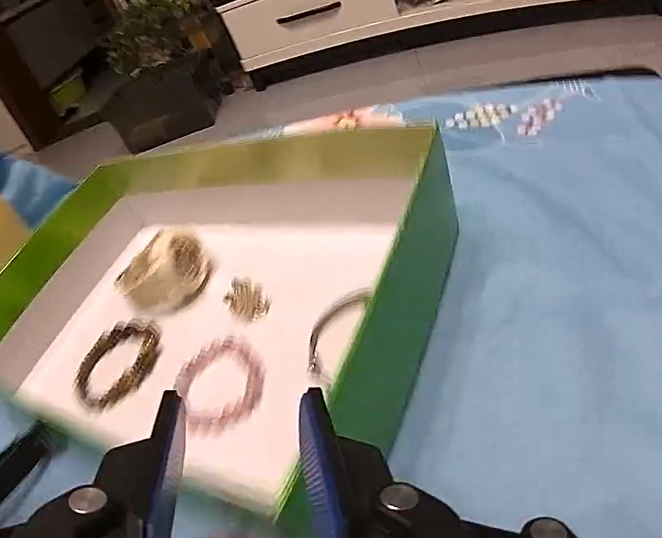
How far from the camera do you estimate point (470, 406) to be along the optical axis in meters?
0.214

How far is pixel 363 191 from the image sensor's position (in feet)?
0.991

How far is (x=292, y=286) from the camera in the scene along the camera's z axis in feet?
1.000

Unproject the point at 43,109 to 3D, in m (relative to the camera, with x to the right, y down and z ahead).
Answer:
(-1.627, -0.949, 2.437)

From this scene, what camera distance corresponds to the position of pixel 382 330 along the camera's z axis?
0.608 ft

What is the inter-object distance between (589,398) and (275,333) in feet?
0.562

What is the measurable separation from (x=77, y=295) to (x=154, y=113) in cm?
151.9

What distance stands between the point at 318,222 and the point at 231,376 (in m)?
0.123

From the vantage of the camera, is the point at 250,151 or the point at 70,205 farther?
the point at 70,205

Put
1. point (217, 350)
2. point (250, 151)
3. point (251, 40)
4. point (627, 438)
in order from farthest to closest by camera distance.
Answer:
point (251, 40) > point (250, 151) > point (217, 350) > point (627, 438)

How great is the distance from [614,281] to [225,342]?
0.731 ft

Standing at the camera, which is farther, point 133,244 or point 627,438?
point 133,244

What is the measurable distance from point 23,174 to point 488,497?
540mm

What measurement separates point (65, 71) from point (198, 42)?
1.681 meters

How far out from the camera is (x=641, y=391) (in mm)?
189

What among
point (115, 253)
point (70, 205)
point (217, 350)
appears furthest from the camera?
point (115, 253)

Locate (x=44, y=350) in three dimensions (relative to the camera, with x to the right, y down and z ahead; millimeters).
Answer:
(-214, 62, 328)

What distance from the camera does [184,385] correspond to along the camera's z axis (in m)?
0.270

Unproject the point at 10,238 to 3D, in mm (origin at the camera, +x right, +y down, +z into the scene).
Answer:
(-309, -32, 414)

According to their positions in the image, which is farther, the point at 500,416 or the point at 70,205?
the point at 70,205

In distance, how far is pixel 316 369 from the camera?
0.251 meters

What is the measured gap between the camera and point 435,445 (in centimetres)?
20.6

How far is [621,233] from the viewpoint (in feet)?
0.840
